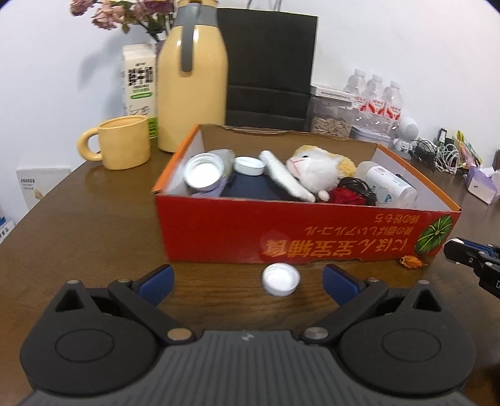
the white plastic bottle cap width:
1.3 inches
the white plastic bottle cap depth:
7.3 inches
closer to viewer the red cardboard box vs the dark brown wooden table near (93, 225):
The red cardboard box
